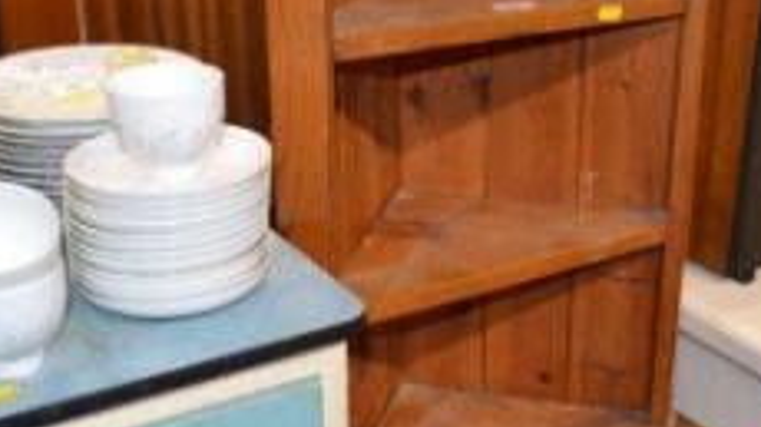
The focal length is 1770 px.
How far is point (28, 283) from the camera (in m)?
1.25
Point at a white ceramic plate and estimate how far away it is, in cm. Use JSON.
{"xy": [51, 84], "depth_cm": 146.2}
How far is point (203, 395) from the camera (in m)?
1.33
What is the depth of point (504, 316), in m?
1.85
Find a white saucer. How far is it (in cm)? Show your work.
Location: (157, 187)
Edges: (67, 177), (269, 157)
Size in the image = √((269 - 67)² + (177 - 157)²) = 203 px
Physical size ≈ 15.2 cm
Distance = focal length × physical size / size in the image = 1770 × 15.2 / 203 = 132.5 cm
